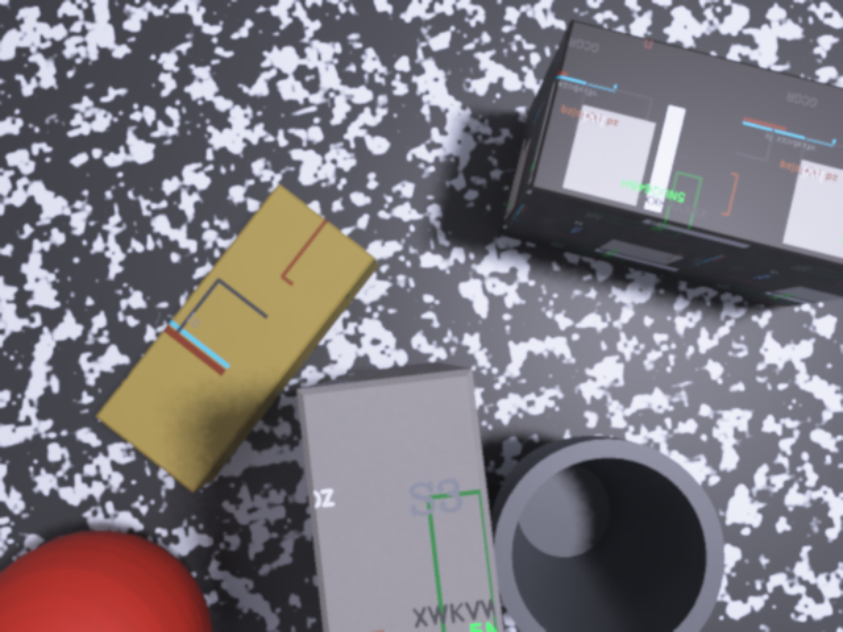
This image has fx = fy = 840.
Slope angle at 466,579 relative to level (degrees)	0
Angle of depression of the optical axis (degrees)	87
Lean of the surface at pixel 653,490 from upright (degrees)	7
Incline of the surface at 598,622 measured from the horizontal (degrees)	84
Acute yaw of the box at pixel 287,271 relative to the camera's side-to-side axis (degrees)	52
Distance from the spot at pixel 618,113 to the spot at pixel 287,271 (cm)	10
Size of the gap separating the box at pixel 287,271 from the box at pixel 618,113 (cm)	4
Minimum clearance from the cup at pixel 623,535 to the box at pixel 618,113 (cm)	5
